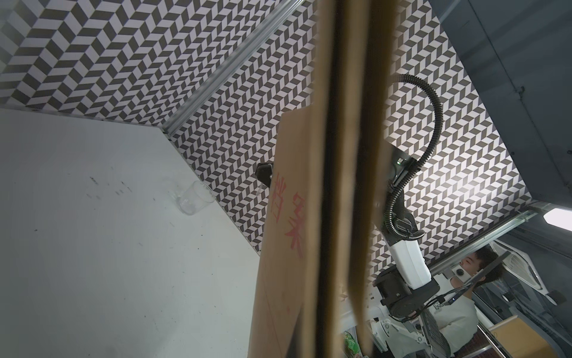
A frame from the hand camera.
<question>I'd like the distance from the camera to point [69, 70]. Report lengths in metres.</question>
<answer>0.400 m</answer>
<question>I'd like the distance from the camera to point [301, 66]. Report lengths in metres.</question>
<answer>0.676 m</answer>
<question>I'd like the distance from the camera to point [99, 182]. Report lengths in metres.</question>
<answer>0.436 m</answer>
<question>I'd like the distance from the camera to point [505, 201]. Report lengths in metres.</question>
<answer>0.718 m</answer>
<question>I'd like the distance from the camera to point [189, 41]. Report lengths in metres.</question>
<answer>0.520 m</answer>
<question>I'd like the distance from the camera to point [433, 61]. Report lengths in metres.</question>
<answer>0.631 m</answer>
